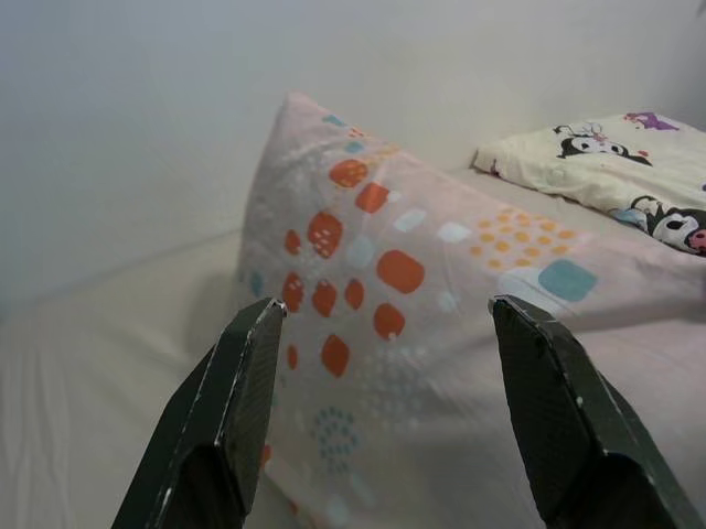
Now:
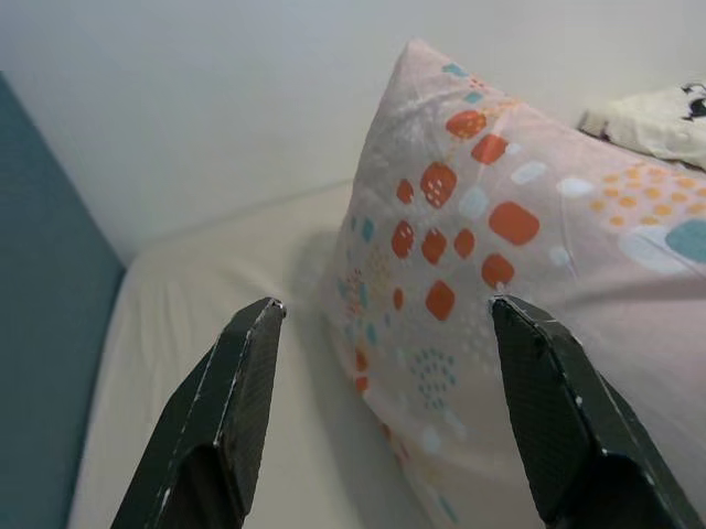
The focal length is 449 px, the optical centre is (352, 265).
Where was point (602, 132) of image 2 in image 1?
[492, 169]
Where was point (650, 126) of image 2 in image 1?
[531, 163]
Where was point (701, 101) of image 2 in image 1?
[569, 141]
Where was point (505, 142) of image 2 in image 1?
[386, 191]
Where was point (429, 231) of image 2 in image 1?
[319, 283]
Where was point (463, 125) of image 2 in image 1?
[345, 174]
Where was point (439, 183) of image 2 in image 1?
[326, 233]
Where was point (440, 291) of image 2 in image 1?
[334, 345]
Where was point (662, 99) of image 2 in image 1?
[538, 139]
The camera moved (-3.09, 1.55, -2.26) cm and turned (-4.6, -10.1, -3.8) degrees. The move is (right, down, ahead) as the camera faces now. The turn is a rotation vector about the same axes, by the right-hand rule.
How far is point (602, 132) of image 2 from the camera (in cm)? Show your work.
Match in image 1: (492, 169)
Lens distortion: small
With the camera's turn undone = (492, 169) rotated by (4.6, 10.1, 3.8) degrees = (597, 135)
Disparity in x = 597 − 602 = -5 px, too small to triangulate
Depth by eye ≈ 98.6 cm
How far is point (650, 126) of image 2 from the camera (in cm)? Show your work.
Match in image 1: (531, 163)
Lens distortion: small
With the camera's turn undone = (531, 163) rotated by (4.6, 10.1, 3.8) degrees = (645, 129)
Disparity in x = 645 − 650 = -5 px, too small to triangulate
Depth by eye ≈ 91.4 cm
